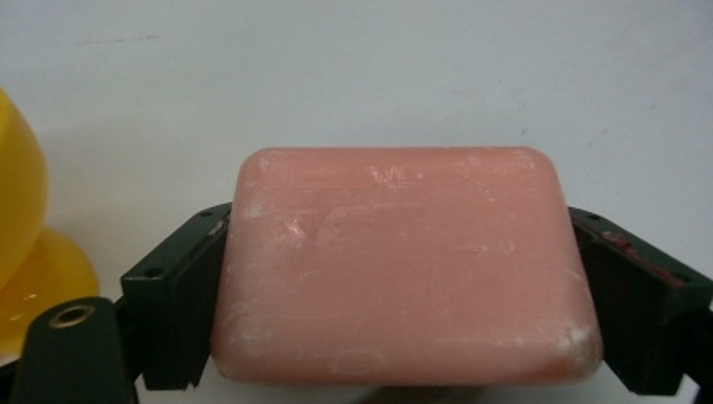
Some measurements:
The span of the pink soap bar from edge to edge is 48 mm.
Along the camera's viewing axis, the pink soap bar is 70 mm out.
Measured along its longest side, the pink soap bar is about 72 mm.
